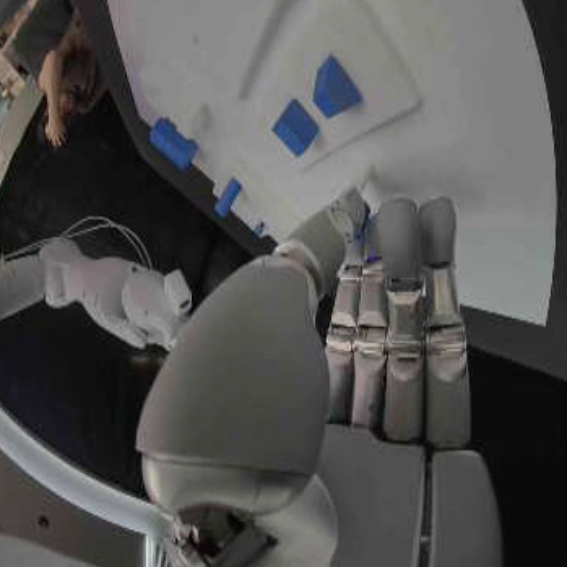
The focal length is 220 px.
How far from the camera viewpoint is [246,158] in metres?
0.205

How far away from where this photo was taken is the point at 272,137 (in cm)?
15.3

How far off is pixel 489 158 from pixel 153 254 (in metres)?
0.806

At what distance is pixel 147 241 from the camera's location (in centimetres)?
65.7

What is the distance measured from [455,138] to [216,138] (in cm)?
21.2

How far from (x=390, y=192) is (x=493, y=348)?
239mm

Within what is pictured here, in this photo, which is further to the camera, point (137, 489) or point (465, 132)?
point (137, 489)

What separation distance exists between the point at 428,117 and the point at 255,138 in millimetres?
132

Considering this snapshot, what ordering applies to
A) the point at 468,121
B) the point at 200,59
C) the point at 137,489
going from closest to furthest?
the point at 468,121, the point at 200,59, the point at 137,489

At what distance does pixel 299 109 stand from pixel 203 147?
0.182 m

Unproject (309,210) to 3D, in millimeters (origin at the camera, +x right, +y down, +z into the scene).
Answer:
(25, -59, 216)

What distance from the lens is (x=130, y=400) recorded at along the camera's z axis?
3.607ft

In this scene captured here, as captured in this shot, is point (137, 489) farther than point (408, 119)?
Yes

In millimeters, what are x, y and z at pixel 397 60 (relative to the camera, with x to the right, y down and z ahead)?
(42, -71, 63)

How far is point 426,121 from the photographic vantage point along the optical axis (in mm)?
77

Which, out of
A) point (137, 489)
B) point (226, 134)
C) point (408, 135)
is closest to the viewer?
point (408, 135)

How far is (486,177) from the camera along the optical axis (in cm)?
7.2

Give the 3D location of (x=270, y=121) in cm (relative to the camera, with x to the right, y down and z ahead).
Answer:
(-1.1, -8.9, 13.7)

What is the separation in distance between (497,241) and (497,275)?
32 millimetres

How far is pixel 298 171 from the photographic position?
17.1 cm

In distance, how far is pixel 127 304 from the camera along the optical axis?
0.949ft

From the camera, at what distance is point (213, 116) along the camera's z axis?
0.176 m

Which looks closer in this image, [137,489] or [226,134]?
[226,134]
